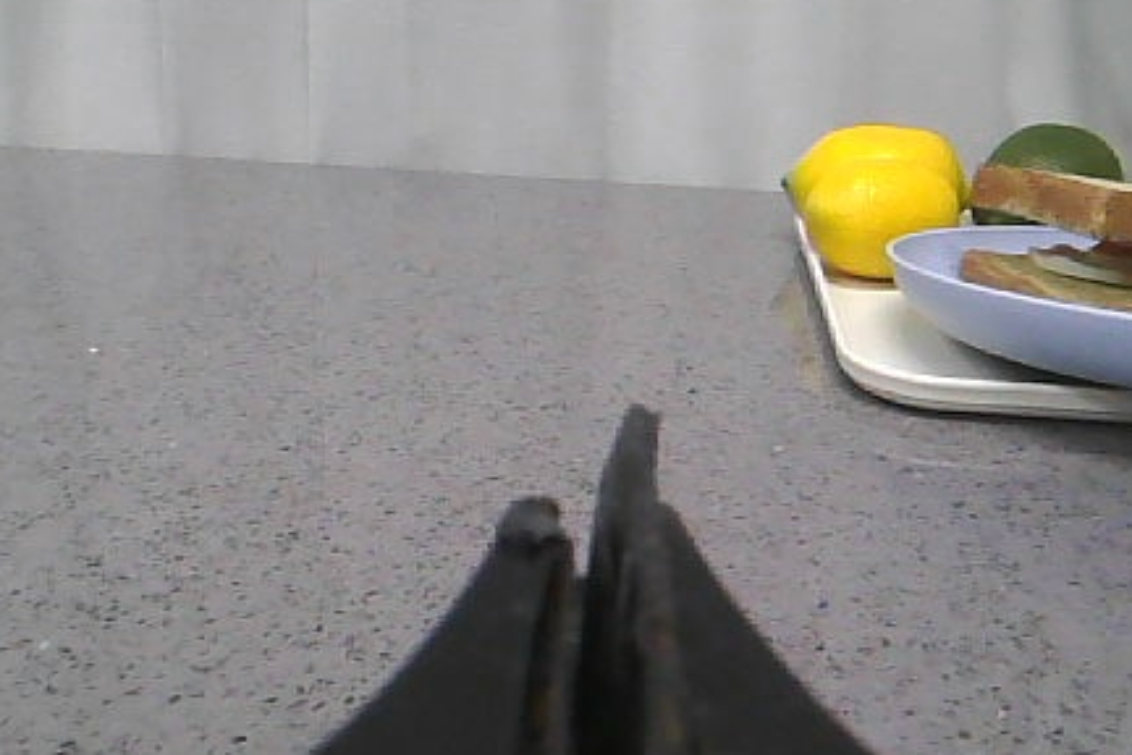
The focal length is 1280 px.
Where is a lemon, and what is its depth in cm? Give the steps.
Position in the image: (868, 203)
Edges: (820, 253), (927, 167)
Size in pixels = √((927 - 820)² + (253 - 167)²) = 137 px
Physical size ≈ 6.4 cm
Distance = focal length × physical size / size in pixels = 1280 × 6.4 / 137 = 59.8 cm
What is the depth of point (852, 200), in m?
0.574
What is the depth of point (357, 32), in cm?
77.3
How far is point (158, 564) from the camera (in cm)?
33.2
